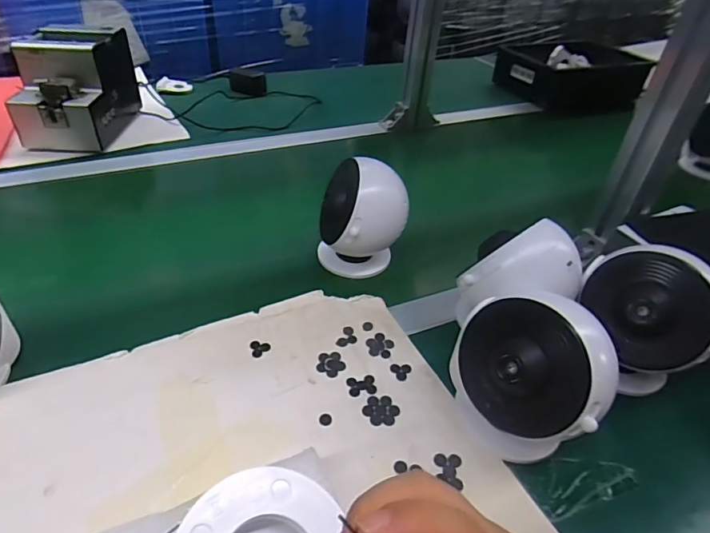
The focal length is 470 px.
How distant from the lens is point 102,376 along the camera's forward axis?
404mm

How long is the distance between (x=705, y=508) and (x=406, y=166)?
176.7 cm

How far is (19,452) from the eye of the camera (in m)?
0.349

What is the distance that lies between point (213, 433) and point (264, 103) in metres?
0.769

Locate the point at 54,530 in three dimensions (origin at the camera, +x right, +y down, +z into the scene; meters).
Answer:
(-0.201, 0.176, 0.314)

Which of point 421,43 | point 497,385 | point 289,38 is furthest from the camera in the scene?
point 289,38

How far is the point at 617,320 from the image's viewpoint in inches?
16.50

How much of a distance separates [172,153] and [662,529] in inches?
30.23

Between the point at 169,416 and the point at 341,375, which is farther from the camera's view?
the point at 341,375

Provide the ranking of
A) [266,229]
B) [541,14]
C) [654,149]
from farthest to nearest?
[541,14], [266,229], [654,149]

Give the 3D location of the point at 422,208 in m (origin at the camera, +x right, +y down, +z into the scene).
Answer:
(0.296, -0.256, 2.096)

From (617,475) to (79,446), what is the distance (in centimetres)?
41.5

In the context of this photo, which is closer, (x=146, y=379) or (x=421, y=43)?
(x=146, y=379)

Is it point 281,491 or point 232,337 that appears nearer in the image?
point 281,491

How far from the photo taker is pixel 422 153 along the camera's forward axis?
1.942m

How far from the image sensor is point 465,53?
4.787 ft

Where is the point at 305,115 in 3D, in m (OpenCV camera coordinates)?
(-0.116, -0.353, 1.088)

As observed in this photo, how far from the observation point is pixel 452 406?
1.343 feet

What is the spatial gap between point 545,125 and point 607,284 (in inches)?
49.75

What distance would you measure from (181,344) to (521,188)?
1535 mm

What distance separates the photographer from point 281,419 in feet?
1.276

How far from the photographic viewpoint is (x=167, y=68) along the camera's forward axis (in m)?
1.083

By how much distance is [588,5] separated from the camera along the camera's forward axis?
1663 mm
